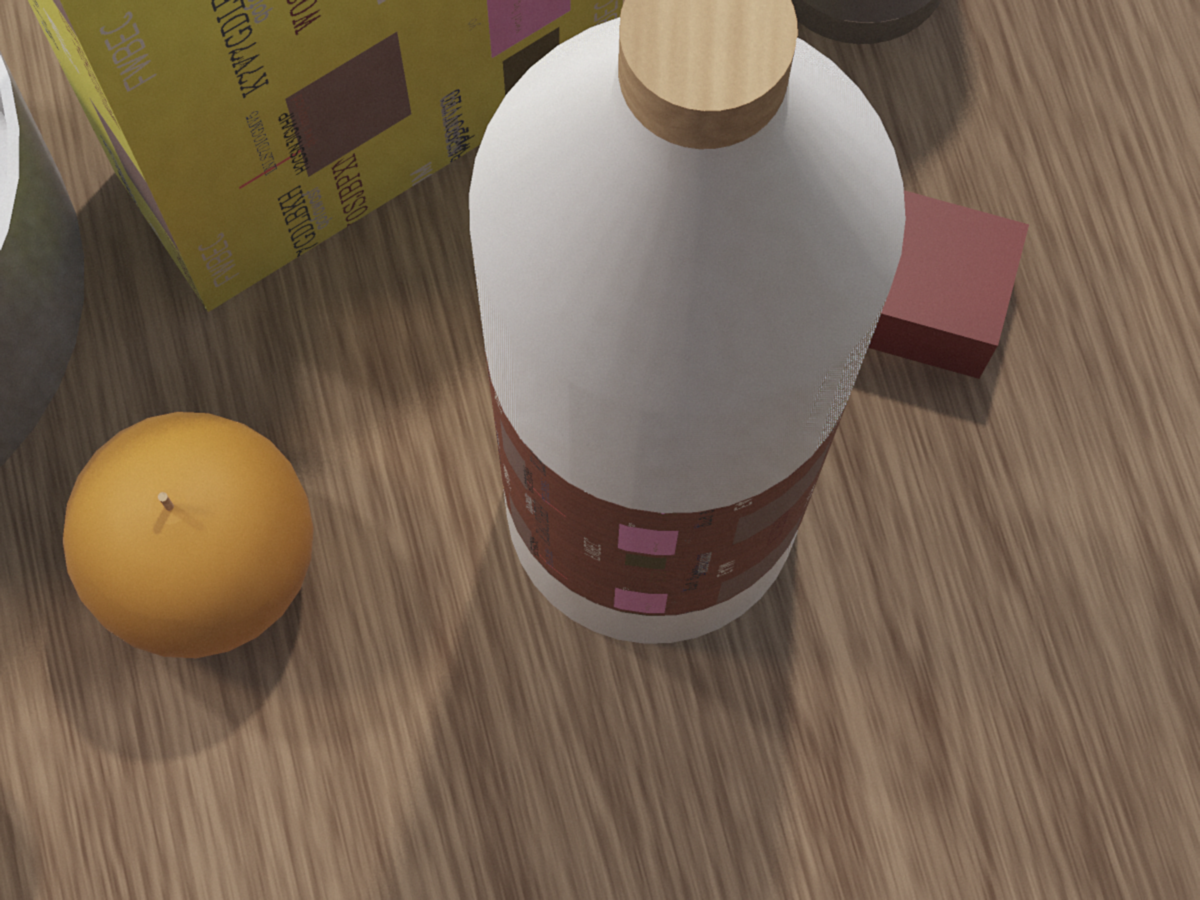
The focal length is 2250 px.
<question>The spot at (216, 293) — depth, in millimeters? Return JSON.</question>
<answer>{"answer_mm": 684}</answer>
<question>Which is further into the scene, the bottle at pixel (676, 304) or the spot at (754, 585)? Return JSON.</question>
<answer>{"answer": "spot at (754, 585)"}</answer>
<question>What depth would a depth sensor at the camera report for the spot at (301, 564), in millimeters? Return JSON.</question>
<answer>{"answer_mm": 633}</answer>
